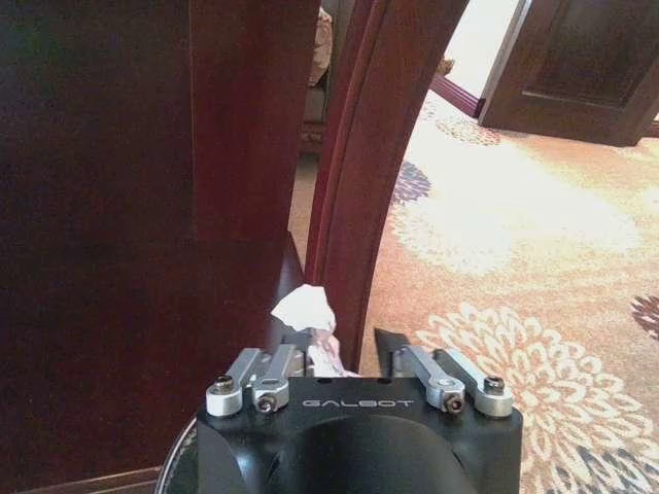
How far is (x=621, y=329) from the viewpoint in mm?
886

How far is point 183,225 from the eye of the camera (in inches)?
29.51

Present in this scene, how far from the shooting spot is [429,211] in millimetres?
1157

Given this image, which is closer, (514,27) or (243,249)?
(243,249)

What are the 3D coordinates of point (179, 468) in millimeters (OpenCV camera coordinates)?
(-109, 166, 302)

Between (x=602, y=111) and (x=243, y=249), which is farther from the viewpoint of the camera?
(x=602, y=111)

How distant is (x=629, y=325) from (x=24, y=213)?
1.230m

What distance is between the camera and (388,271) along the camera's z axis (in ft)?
2.992

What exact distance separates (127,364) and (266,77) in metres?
0.470

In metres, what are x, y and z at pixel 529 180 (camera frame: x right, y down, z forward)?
(0.745, -0.249, 1.451)

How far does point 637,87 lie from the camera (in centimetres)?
177.3

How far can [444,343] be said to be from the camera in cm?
77.1

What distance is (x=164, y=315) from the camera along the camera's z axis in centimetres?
63.1

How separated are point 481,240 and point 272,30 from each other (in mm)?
766

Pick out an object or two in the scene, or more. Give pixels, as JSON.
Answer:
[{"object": "crumpled white paper wad", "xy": [304, 309]}]

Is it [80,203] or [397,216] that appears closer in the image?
[80,203]

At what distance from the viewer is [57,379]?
20.69 inches

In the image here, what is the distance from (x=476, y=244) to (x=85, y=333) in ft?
2.957
